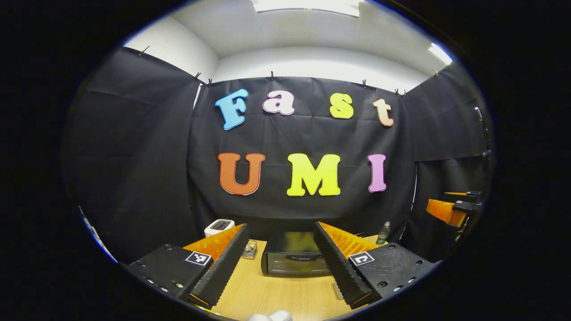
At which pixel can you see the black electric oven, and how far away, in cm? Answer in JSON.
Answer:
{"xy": [292, 259], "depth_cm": 36.5}

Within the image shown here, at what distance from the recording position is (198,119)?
0.807 m

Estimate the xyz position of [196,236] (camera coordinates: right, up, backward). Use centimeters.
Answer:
(-62.0, -58.0, -73.5)

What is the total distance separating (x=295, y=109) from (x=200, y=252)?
913 millimetres

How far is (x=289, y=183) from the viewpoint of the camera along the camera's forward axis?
79.4 cm

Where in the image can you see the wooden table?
[267,294]

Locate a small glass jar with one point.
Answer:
(250,251)

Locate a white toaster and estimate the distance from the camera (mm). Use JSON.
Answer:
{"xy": [219, 227], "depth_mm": 585}

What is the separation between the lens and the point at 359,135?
81.5cm

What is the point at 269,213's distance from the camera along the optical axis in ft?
2.493

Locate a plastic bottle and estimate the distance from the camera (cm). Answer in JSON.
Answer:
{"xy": [381, 232], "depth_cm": 49.3}

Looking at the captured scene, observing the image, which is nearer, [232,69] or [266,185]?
[266,185]

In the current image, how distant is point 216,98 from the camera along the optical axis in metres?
0.843

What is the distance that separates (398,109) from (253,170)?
119.6 cm

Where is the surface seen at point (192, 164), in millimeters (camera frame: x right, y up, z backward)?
(-588, -4, -778)

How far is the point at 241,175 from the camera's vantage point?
2.628 feet

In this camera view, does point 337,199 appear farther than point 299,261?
Yes

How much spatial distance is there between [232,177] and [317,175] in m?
0.495

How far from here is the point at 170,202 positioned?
1.981 feet

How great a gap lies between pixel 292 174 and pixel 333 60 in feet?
3.966

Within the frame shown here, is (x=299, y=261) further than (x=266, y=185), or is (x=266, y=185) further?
(x=266, y=185)

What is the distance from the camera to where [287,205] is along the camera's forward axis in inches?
30.23
